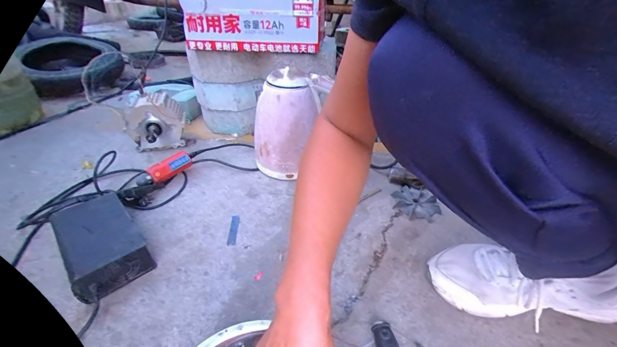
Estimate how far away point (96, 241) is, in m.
0.43
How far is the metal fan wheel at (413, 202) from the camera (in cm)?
58.5
